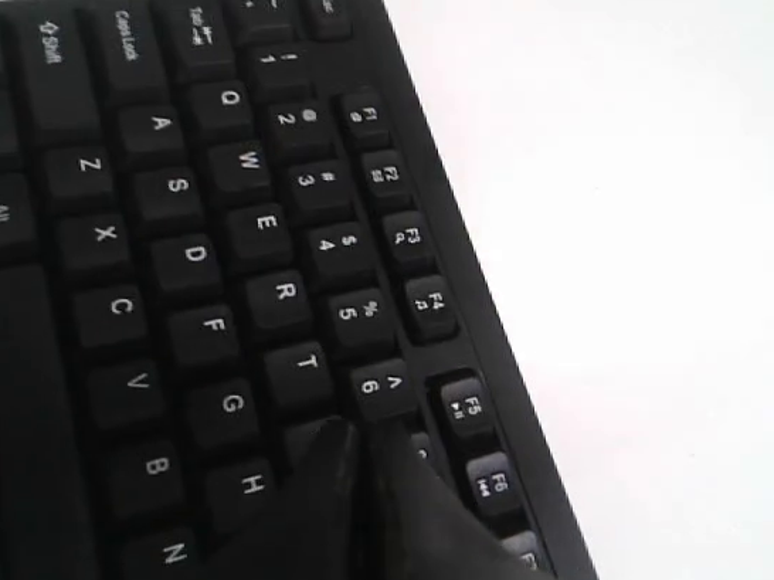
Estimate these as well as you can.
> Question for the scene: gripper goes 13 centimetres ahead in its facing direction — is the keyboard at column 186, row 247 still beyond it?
nope
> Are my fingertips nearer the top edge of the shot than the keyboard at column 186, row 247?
nope
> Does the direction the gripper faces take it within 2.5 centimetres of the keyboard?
nope
